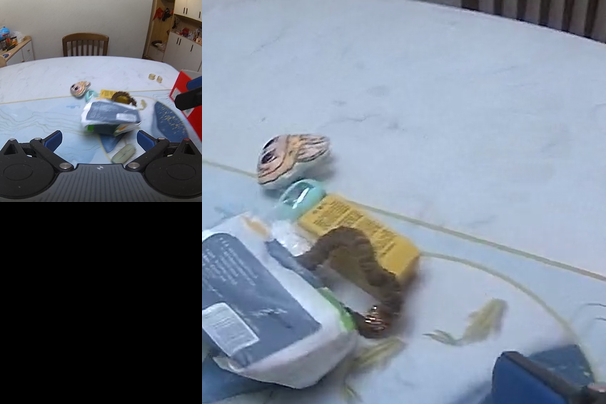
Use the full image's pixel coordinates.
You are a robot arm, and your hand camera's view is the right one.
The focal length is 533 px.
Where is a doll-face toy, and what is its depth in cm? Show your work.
Position in the image: (291, 157)
Edge pixels: (258, 162), (323, 162)
Size in pixels = 323 - 258 = 65 px
Actual size ≈ 4.8 cm
Distance from the camera = focal length × actual size / size in pixels = 533 × 4.8 / 65 = 39.4 cm
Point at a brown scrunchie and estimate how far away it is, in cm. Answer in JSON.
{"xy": [366, 270], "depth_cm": 29.3}
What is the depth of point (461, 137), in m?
0.418
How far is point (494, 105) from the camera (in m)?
0.439
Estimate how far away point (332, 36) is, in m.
0.537
